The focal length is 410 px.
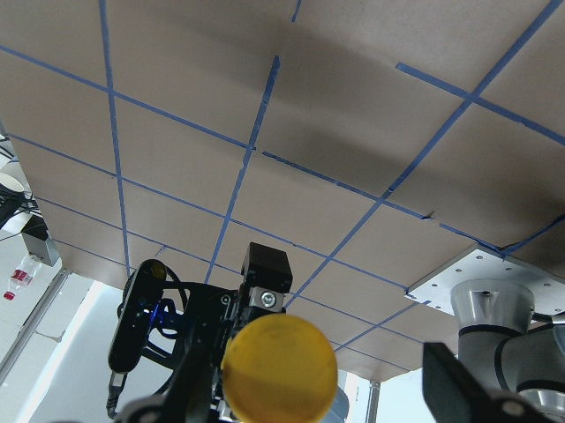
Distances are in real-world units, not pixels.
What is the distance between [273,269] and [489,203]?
0.505 meters

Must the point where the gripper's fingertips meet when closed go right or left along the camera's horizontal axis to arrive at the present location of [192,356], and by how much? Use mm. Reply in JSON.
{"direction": "left", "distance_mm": 43}

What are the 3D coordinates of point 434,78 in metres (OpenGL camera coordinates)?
(0.182, 0.161, -0.498)

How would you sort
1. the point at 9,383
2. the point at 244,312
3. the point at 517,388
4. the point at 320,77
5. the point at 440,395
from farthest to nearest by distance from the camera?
the point at 9,383, the point at 517,388, the point at 320,77, the point at 244,312, the point at 440,395

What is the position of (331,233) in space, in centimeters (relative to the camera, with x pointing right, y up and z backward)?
(9.5, -4.5, -82.8)

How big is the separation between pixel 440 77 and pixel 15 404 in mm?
2006

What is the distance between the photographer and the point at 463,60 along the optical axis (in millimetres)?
470

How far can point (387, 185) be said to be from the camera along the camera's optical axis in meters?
0.672

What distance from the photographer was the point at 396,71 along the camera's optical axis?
19.82 inches

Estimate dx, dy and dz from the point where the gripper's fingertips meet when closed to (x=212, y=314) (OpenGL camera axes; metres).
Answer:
(-0.066, -0.019, -0.147)

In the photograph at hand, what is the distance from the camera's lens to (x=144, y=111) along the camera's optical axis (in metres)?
0.676

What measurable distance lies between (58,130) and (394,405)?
1.381 metres

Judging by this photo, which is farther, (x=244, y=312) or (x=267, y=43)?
(x=267, y=43)

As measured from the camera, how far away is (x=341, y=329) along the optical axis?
1.220 m

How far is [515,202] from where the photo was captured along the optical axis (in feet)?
2.062

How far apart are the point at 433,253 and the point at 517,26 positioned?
45.9cm

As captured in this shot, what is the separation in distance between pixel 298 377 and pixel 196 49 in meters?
0.501

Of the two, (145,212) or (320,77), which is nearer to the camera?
(320,77)

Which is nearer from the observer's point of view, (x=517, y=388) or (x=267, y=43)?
(x=267, y=43)

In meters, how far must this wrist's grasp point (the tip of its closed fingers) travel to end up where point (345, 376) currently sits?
1.577

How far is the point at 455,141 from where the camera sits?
1.858 feet

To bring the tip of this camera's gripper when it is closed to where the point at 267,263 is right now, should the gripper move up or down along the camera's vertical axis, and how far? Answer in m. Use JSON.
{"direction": "up", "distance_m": 0.023}

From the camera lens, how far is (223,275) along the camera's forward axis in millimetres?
1121

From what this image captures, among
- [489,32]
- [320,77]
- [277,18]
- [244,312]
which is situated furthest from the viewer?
[320,77]

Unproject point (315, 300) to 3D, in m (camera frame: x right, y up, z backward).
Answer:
(0.084, -0.241, -1.104)

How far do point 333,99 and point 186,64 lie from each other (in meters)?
0.211

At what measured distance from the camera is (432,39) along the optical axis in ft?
1.511
